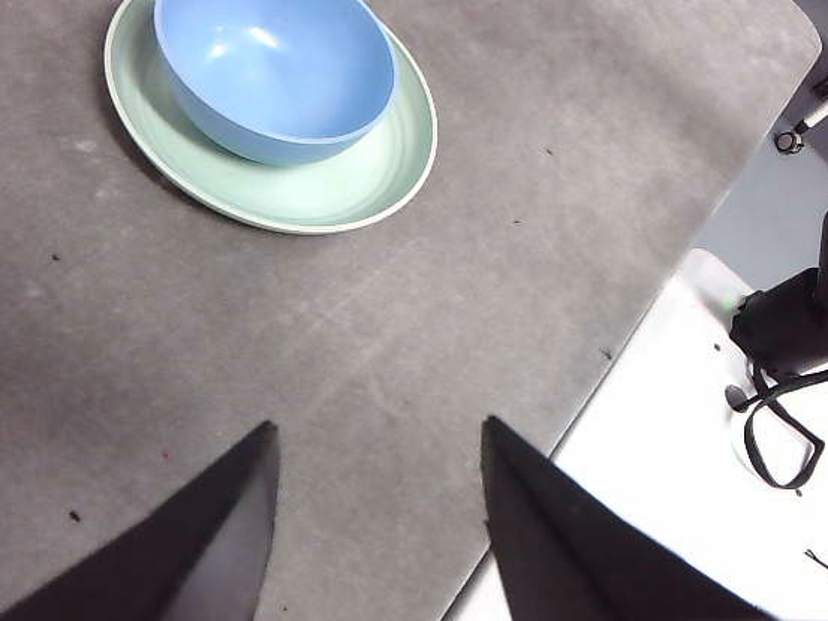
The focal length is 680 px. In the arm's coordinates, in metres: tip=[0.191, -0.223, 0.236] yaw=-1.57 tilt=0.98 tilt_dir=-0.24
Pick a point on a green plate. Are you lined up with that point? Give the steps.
Green plate: pixel (346, 192)
Going straight down, the gripper lands at: (217, 602)
Offset right in the image ≈ 0.045 m
Offset up in the image ≈ 0.228 m
Image right, in the arm's axes = (cos(yaw), sin(yaw)) = (cos(-1.57), sin(-1.57)) = (0.001, -1.000)
Image up, in the arm's axes = (-sin(yaw), cos(yaw)) = (1.000, 0.001)
Move = offset right × image right + offset up × image up = 0.045 × (0.001, -1.000) + 0.228 × (1.000, 0.001) = (0.228, -0.045) m
Goal = tip + move = (0.191, -0.223) + (0.228, -0.045) = (0.419, -0.268) m
Distance to move = √(0.228² + (-0.045)²) = 0.232 m
Lined up (within 0.02 m)? 0.232 ≥ 0.02, so no
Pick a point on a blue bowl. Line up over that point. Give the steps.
Blue bowl: pixel (279, 59)
Going straight down, the gripper lands at: (217, 602)
Offset right in the image ≈ -0.007 m (measured in the arm's xy plane; from this camera angle, the point appears right of the landing spot)
Offset up in the image ≈ 0.313 m
Image right, in the arm's axes = (cos(yaw), sin(yaw)) = (cos(-1.57), sin(-1.57)) = (0.001, -1.000)
Image up, in the arm's axes = (-sin(yaw), cos(yaw)) = (1.000, 0.001)
Move = offset right × image right + offset up × image up = -0.007 × (0.001, -1.000) + 0.313 × (1.000, 0.001) = (0.313, 0.007) m
Goal = tip + move = (0.191, -0.223) + (0.313, 0.007) = (0.504, -0.216) m
Distance to move = √(0.313² + 0.007²) = 0.313 m
Already lined up (within 0.02 m)? 0.313 ≥ 0.02, so no
